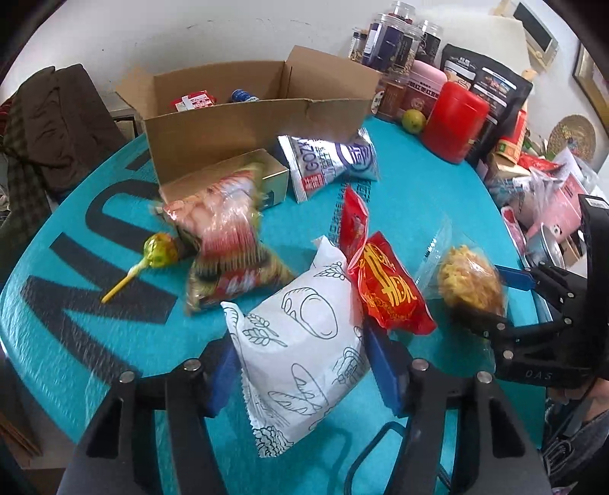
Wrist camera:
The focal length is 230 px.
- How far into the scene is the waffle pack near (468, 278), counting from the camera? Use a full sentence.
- The z-distance from the camera to the waffle pack near (468, 278) is 0.149 meters.
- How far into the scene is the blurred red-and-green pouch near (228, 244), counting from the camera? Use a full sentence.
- The z-distance from the camera to the blurred red-and-green pouch near (228, 244) is 0.122 meters.
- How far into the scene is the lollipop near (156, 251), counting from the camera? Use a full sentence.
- The z-distance from the camera to the lollipop near (156, 251) is 0.140 meters.
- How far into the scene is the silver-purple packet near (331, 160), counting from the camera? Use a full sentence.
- The z-distance from the camera to the silver-purple packet near (331, 160) is 0.209 meters.
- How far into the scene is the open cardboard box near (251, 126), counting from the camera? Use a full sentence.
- The z-distance from the camera to the open cardboard box near (251, 126) is 0.174 meters.
